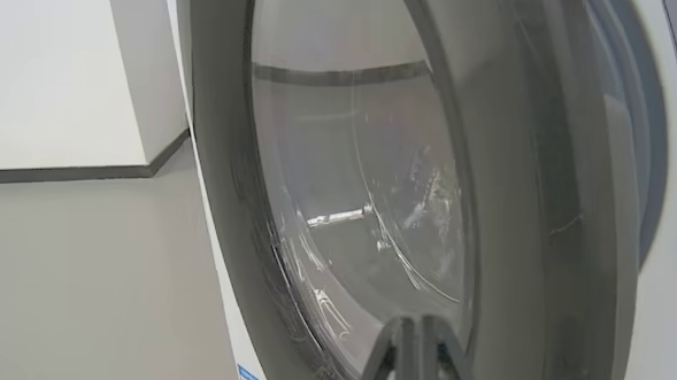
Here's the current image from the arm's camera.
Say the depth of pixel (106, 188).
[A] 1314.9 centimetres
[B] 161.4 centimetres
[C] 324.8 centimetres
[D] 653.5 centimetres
[B]
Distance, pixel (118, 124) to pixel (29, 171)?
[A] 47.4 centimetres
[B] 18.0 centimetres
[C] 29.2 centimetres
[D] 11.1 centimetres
[C]
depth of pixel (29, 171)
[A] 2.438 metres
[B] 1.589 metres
[B]
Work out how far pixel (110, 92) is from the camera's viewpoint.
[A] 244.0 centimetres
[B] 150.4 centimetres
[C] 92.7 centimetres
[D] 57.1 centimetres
[B]
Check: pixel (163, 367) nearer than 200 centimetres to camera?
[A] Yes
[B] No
[A]
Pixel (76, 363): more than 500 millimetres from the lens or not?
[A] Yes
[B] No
[A]
